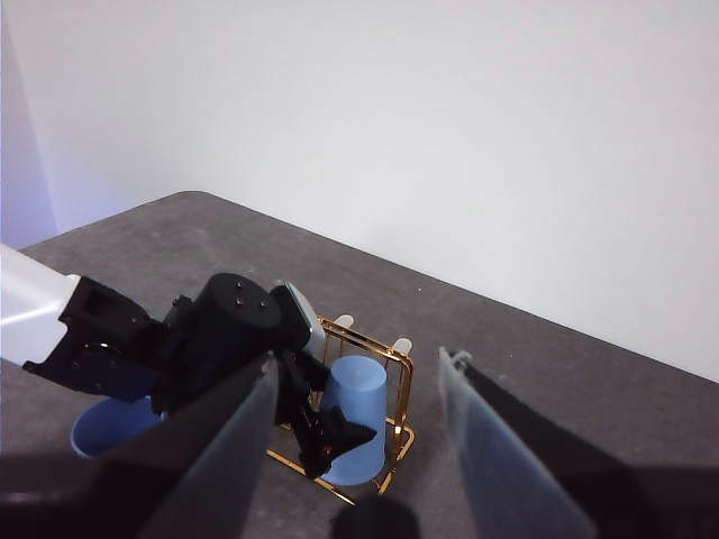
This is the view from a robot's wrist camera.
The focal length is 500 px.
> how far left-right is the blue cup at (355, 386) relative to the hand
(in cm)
Left 1.2 cm.
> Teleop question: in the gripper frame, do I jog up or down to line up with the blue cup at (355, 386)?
Down.
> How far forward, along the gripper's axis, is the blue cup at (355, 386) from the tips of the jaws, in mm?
301 mm.
